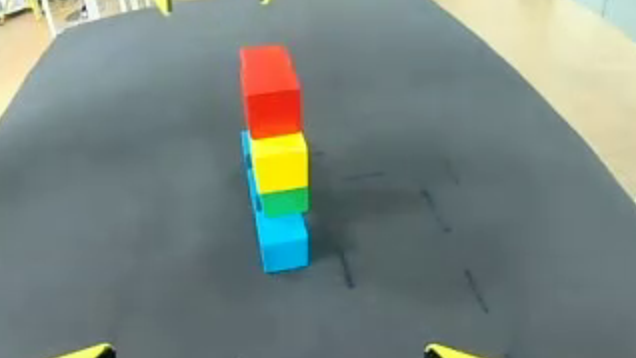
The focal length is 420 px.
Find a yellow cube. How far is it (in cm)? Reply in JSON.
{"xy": [279, 157], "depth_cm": 23.4}
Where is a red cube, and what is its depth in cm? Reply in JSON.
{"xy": [269, 83], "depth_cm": 22.6}
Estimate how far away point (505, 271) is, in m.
0.268
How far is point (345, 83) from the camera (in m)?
0.449
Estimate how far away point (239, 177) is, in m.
0.352
